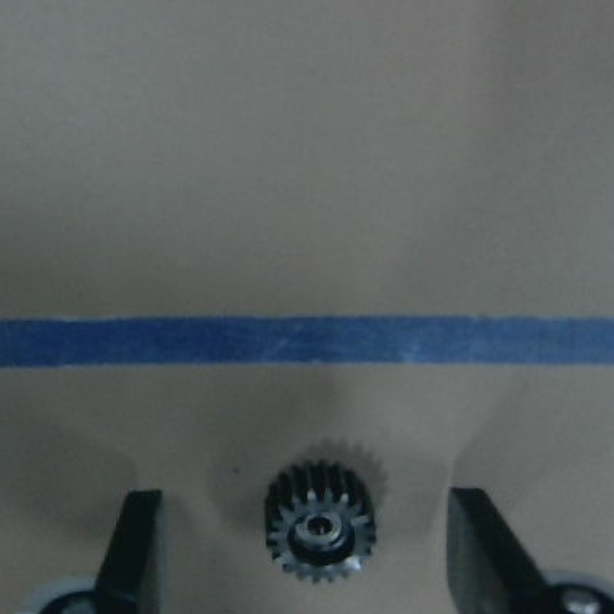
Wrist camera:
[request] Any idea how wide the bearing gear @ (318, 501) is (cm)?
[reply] 2.1 cm
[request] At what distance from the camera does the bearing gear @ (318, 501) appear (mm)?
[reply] 146 mm
